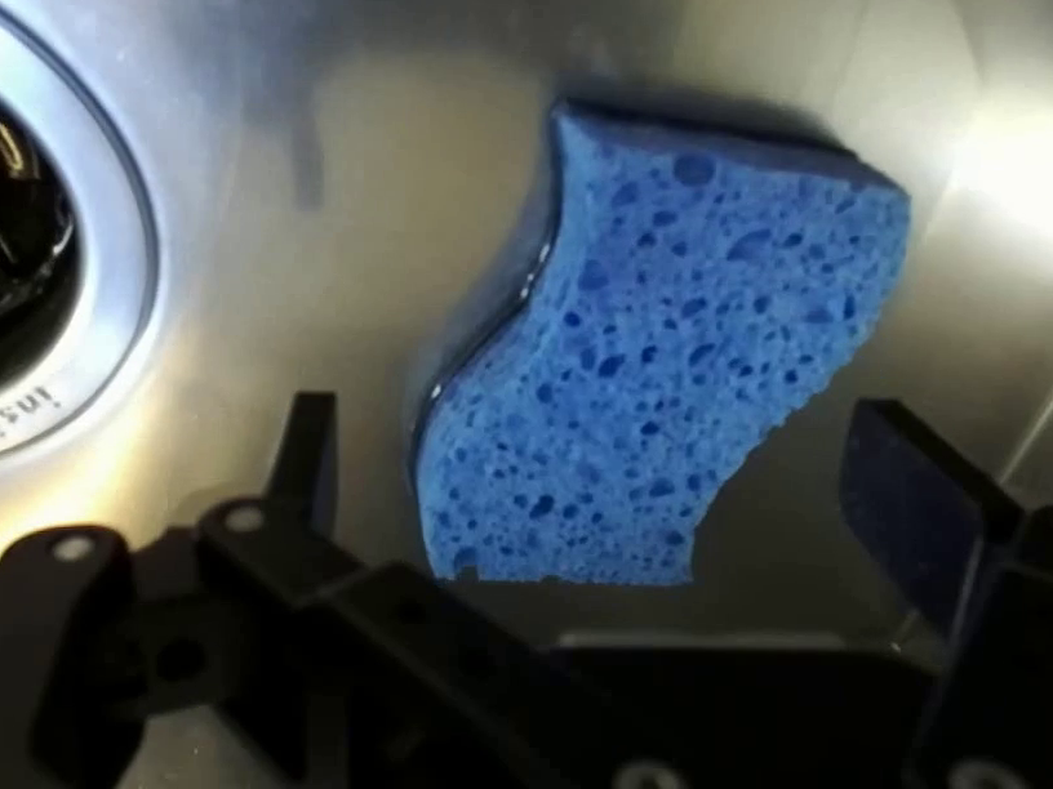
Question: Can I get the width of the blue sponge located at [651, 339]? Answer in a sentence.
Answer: The real width of the blue sponge located at [651, 339] is roughly 67 mm.

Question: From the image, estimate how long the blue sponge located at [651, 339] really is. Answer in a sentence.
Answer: The maximum extent of the blue sponge located at [651, 339] is roughly 113 mm.

